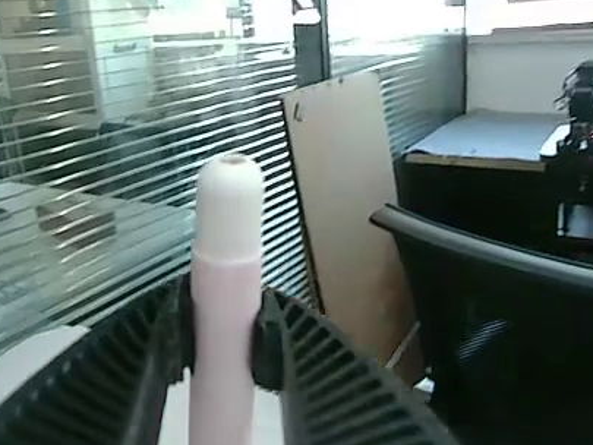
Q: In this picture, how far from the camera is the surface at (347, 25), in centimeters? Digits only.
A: 142.5
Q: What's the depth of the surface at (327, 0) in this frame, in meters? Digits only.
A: 1.347
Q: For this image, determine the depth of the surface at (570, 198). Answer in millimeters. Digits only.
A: 1340
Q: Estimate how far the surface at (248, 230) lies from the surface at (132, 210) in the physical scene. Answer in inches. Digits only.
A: 35.6
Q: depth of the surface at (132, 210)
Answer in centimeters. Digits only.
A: 99.9
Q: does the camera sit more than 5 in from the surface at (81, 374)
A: Nope.
